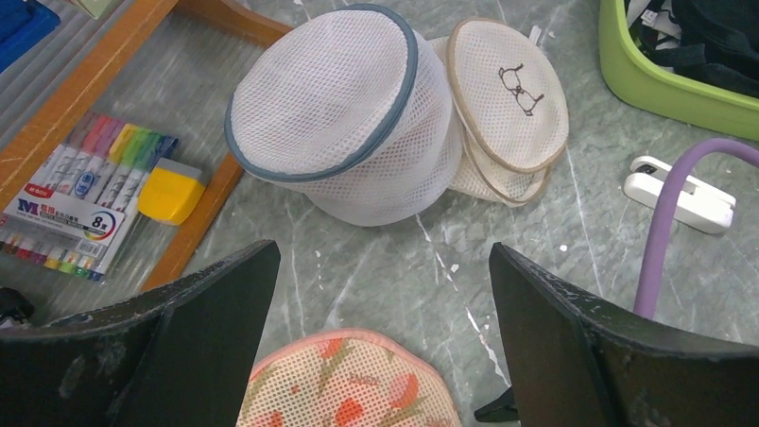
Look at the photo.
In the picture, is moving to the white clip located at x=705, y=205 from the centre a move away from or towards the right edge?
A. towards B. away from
A. towards

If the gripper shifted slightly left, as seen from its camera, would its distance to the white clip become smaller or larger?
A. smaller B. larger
B. larger

